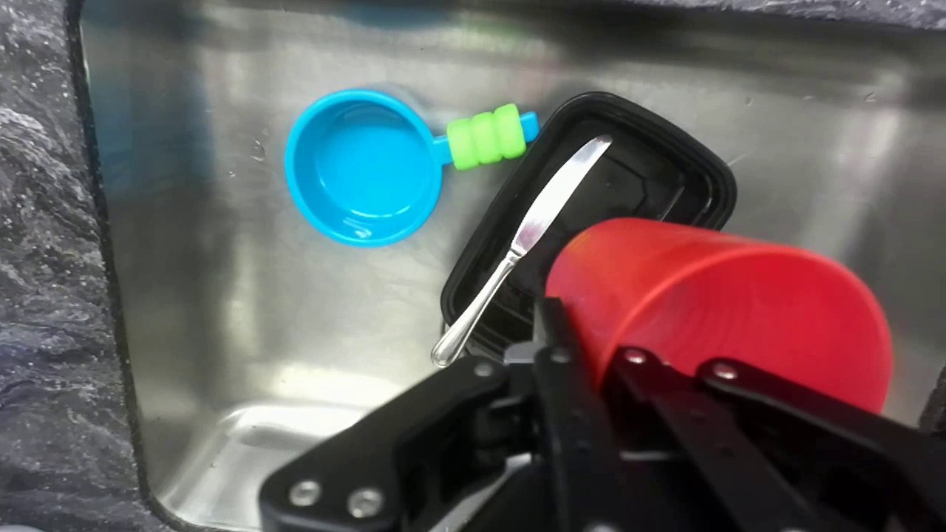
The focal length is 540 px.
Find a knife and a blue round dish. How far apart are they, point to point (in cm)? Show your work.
Knife: pixel (553, 200), depth ≈ 43.9 cm
Blue round dish: pixel (361, 166), depth ≈ 43.5 cm
Difference across the image ≈ 15.7 cm
Depth difference = 43.9 - 43.5 = 0.4 cm
Straight-line distance = √(difference across the image² + depth difference²) = √(15.7² + 0.4²) = 15.7 cm
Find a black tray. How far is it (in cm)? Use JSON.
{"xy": [650, 162], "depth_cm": 42.0}
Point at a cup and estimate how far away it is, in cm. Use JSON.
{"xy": [738, 296], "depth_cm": 17.8}
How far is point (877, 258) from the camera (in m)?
0.410
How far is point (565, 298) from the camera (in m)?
0.169
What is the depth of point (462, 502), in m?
0.114
